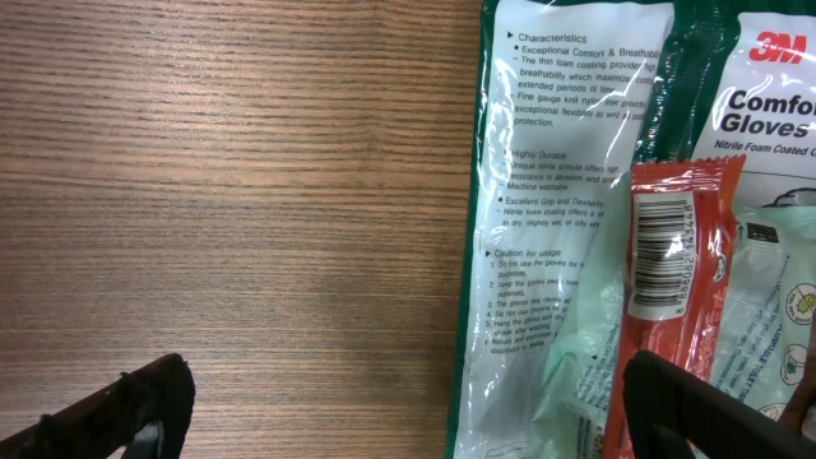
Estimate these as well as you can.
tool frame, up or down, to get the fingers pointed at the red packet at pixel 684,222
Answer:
In the tool frame, the vertical direction toward the red packet at pixel 684,222 is up.
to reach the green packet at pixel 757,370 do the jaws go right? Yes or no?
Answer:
yes
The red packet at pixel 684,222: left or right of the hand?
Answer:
Should be right.
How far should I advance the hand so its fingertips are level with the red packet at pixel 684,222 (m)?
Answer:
0.020 meters from the fingertips.
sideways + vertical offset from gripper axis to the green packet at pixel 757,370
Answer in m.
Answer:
The gripper should go 0.108 meters right and 0.022 meters down.
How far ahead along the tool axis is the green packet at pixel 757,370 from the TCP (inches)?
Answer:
It's 0.9 inches.
